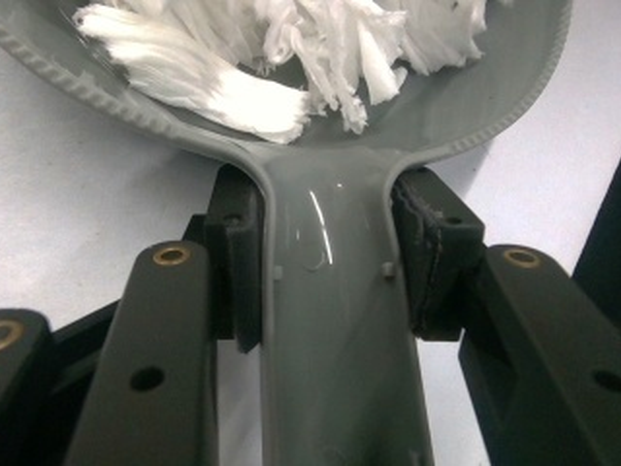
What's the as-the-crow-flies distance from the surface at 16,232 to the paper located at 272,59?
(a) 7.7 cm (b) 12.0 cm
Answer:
(a)
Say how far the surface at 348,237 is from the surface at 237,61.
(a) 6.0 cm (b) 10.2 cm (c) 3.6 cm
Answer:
(a)
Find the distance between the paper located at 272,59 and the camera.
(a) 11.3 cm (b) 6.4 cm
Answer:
(a)
